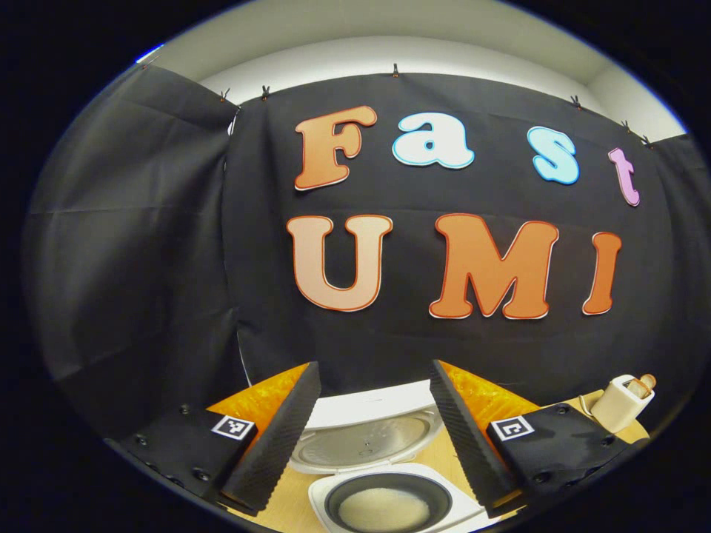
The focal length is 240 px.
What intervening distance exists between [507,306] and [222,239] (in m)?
0.930

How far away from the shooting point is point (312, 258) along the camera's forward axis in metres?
0.669

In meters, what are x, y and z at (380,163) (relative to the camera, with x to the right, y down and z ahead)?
(0.063, -0.325, 0.596)

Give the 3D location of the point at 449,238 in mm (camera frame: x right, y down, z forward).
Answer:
(233, -80, 556)

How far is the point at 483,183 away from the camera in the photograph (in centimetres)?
52.5

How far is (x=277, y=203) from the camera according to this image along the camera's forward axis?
2.304ft

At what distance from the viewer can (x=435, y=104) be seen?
1.760 ft

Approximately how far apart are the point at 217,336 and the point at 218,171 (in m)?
0.662

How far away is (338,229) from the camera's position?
640 millimetres

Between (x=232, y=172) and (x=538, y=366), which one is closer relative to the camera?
(x=538, y=366)

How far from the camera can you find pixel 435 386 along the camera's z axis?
12.7 cm

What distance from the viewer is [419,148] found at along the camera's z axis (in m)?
0.562

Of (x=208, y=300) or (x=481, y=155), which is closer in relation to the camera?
(x=481, y=155)

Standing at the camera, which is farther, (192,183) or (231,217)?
(231,217)

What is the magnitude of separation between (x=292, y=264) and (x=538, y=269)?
2.344 feet

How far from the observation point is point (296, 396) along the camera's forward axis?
0.102 m

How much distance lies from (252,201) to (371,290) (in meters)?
0.514
